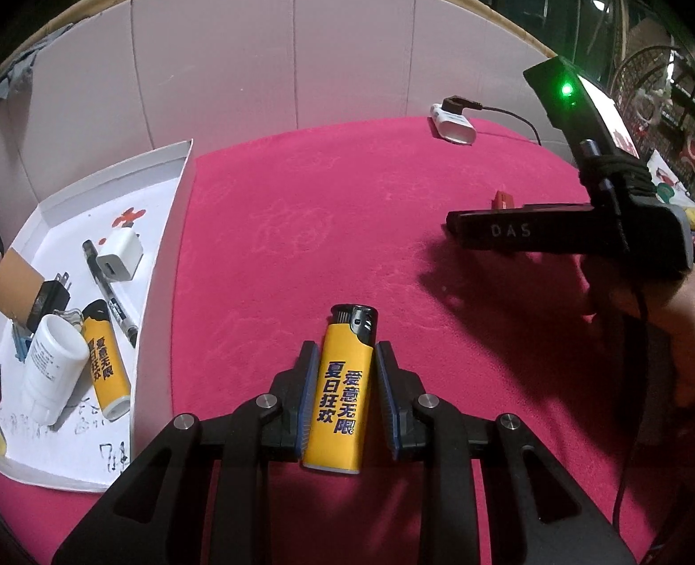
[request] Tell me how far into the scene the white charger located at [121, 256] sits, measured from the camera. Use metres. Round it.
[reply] 0.14 m.
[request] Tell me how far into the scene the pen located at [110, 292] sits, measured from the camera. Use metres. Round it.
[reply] 0.14 m.
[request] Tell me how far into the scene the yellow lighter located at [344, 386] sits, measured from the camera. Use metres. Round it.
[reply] 0.11 m.
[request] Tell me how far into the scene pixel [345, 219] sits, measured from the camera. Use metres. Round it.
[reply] 0.20 m.
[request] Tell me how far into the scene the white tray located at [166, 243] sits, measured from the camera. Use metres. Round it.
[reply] 0.14 m.
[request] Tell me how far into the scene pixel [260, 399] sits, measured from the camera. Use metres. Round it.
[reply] 0.08 m.
